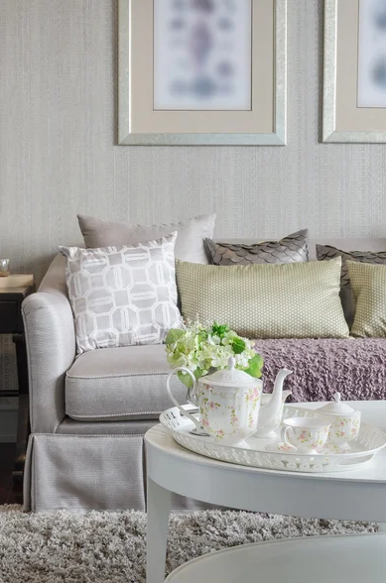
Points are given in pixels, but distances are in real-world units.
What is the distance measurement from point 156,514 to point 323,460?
0.43 meters

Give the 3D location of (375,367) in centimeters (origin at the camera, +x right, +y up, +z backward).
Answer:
(60, -25, -255)

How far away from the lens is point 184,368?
5.25 ft

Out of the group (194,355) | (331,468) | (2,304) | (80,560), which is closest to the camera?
(331,468)

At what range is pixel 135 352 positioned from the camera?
2.67m

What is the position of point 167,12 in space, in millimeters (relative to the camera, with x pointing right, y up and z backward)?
(-118, 1279, -3562)

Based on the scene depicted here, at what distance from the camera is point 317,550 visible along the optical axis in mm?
1721

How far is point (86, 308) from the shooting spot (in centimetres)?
284

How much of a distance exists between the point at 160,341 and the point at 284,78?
1455 millimetres

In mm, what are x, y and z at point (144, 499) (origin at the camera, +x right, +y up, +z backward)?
(-156, -669, -2506)

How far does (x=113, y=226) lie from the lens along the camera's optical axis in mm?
3203

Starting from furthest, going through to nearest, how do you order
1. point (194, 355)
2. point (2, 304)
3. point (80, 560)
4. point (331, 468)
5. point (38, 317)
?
point (2, 304)
point (38, 317)
point (80, 560)
point (194, 355)
point (331, 468)

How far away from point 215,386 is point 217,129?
91.3 inches

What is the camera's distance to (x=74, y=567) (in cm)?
200

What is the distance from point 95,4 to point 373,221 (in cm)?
164

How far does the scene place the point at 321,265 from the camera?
3.08 meters

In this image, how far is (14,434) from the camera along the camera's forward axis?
3.63 metres

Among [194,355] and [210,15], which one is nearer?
[194,355]

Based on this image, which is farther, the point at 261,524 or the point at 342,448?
the point at 261,524

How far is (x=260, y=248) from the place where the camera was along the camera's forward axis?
3208 millimetres

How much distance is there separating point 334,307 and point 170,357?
4.86 ft

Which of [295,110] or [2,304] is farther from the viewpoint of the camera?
[295,110]

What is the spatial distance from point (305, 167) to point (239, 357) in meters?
2.20
